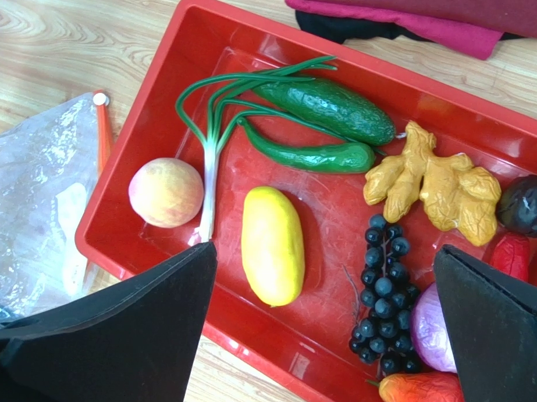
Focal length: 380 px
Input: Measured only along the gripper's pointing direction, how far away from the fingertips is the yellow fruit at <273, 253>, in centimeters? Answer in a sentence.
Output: The axial distance from the jaws to the yellow fruit at <273, 253> is 11.0 cm.
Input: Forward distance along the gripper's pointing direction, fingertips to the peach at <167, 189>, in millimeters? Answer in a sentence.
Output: Projected onto the approach axis, the distance from the fingertips to the peach at <167, 189> comes to 172 mm.
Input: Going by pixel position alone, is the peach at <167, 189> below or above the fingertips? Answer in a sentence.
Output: The peach at <167, 189> appears above the fingertips in the image.
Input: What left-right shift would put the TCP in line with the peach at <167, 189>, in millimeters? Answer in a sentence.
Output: The sideways correction needed to align the end effector with the peach at <167, 189> is 158 mm left.
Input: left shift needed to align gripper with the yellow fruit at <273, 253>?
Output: Yes.
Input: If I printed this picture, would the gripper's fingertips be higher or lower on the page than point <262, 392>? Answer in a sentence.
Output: The gripper's fingertips are higher in the picture.
